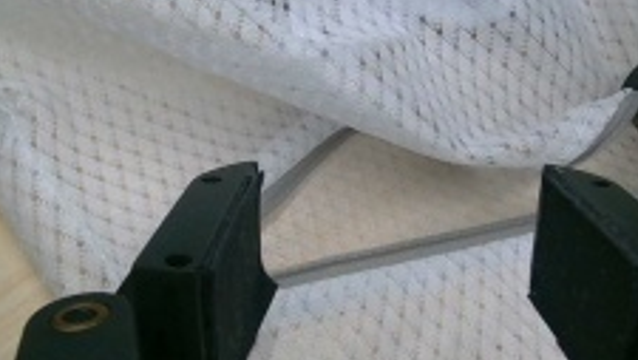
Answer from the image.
Q: Depth reading at pixel <406, 111> in inches? Use a full sentence.
A: Pixel <406, 111> is at a depth of 7.5 in.
Q: Which of these two is further from the camera: pixel <60, 355>, pixel <525, 352>? Use a full sentence.
A: Of pixel <60, 355> and pixel <525, 352>, the camera is farther from pixel <525, 352>.
Q: Which of the two, pixel <389, 72> or pixel <611, 233>, is further from the camera? Use a full sentence.
A: Measured from the camera, the farther of pixel <389, 72> and pixel <611, 233> is pixel <389, 72>.
Q: Let me know the depth of pixel <341, 80>. Give it in inches. Use a full sentence.
A: The depth of pixel <341, 80> is 7.3 in.
Q: Please tell me the depth of pixel <625, 290> as seen from the camera. Give it in inches. Use a full sentence.
A: Pixel <625, 290> is at a depth of 3.0 in.
Q: Please compute the straight-line distance between pixel <341, 80> and pixel <525, 352>. Give it in inches. Use a full sentence.
A: As the crow flies, pixel <341, 80> to pixel <525, 352> is 3.7 in.
